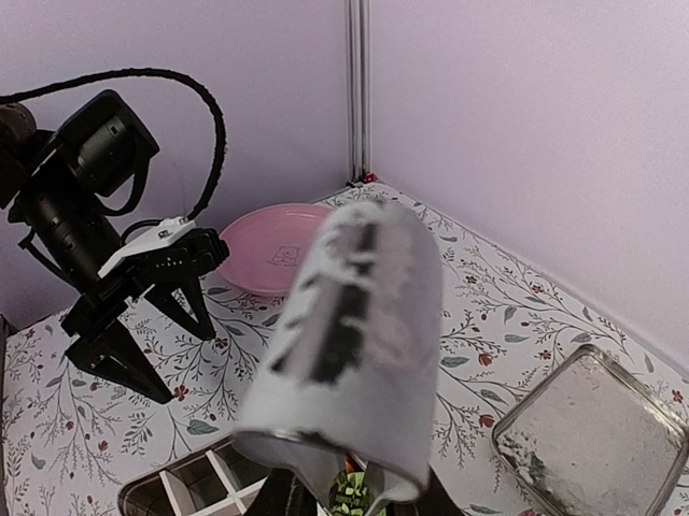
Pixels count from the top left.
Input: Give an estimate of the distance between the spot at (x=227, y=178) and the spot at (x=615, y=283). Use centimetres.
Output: It's about 59.8 cm.
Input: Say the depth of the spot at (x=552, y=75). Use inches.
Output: Estimated at 13.9 in.
